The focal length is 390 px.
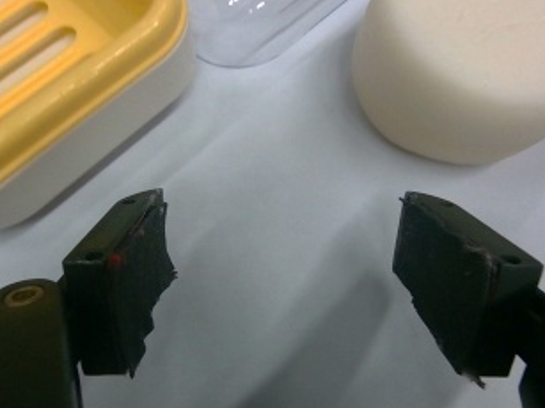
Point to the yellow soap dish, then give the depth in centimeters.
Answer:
(4, 91), 12.2 centimeters

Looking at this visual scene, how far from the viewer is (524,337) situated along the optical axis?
0.069 m

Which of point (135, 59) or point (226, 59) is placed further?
point (226, 59)

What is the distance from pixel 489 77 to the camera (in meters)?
0.096

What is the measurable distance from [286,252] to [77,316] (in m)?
0.065

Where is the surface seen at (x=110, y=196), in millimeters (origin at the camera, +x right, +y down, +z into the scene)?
(-52, -3, 121)

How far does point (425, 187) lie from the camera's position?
0.126 m

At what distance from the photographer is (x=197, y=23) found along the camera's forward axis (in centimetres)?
14.4

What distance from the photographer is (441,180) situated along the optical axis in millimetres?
127

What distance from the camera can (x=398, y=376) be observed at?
10.7cm

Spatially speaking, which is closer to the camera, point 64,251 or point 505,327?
point 505,327

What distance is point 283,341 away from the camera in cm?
10.9

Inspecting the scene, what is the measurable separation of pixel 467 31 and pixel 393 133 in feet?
0.106

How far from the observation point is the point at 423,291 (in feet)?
0.279

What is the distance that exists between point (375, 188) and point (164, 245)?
2.75 inches

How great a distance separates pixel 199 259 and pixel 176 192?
0.077 ft

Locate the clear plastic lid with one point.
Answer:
(261, 20)

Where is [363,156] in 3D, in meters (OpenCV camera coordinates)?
(0.029, -0.015, 0.129)

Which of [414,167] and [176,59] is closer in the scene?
[176,59]

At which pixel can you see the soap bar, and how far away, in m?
(483, 68), 0.097 m
